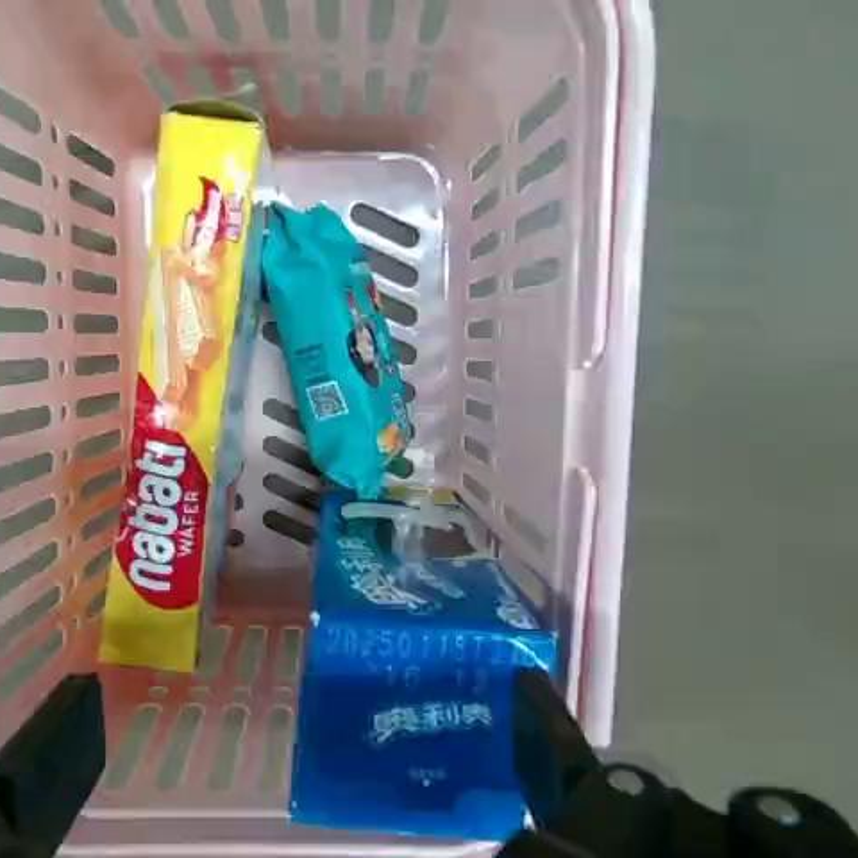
Checking the blue packet at (x=420, y=687) against the yellow wafer box at (x=179, y=465), the one with less depth is the blue packet.
From one end to the other, the slim teal packet at (x=335, y=349) is roughly 12.3 cm.
From where the picture was taken, the slim teal packet at (x=335, y=349) is about 28.1 cm away.
